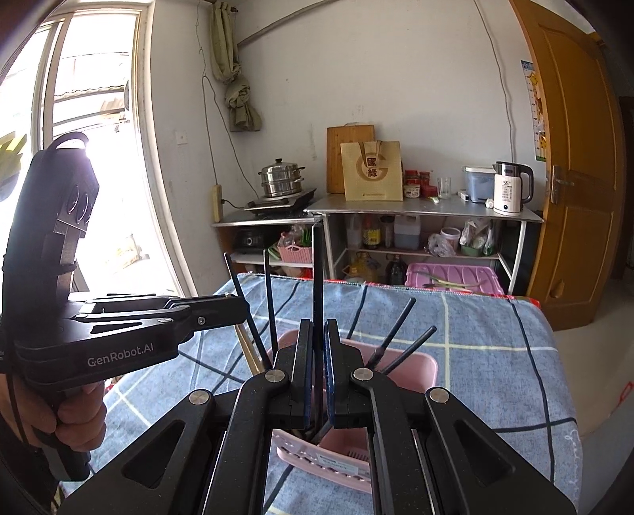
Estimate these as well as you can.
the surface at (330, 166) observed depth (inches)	57.1
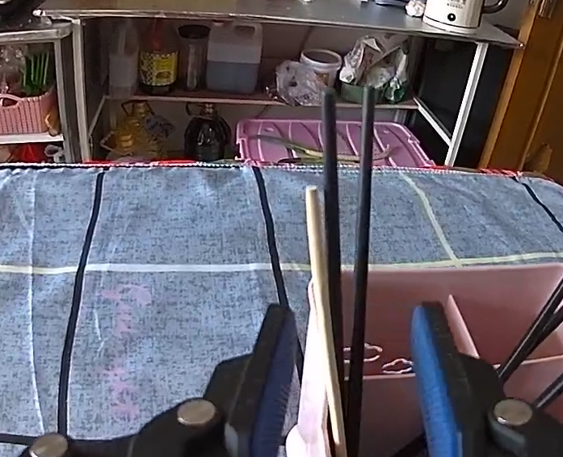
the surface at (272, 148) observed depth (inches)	52.4
